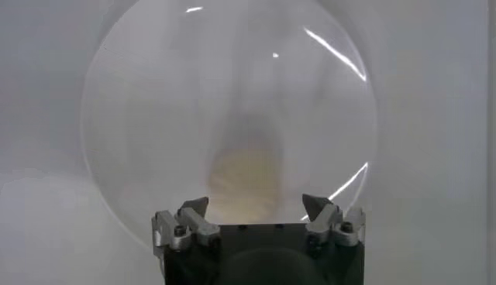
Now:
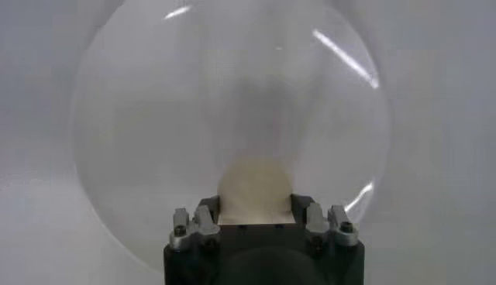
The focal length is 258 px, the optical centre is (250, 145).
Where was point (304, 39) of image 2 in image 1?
[300, 43]
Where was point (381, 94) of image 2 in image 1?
[372, 95]
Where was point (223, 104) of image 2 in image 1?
[226, 103]
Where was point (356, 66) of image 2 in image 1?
[349, 68]
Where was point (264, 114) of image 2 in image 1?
[264, 112]
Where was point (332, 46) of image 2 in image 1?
[325, 47]
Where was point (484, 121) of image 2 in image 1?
[467, 120]
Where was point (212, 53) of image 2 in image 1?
[216, 56]
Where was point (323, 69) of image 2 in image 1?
[318, 71]
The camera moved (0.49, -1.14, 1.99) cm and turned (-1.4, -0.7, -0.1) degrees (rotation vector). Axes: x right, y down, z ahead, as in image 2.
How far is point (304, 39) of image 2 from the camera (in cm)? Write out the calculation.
Same point in image 1: (300, 43)
Lens distortion: small
With the camera's turn undone = (300, 43) rotated by (1.4, 0.7, 0.1) degrees = (304, 35)
Shift in y = 35 - 39 = -4 px, too small to triangulate
Estimated depth ~ 27.8 cm
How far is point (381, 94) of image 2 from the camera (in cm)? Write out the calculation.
Same point in image 1: (372, 95)
Lens distortion: small
With the camera's turn undone = (372, 95) rotated by (1.4, 0.7, 0.1) degrees = (377, 88)
Shift in y = 88 - 94 = -6 px, too small to triangulate
Estimated depth ~ 28.7 cm
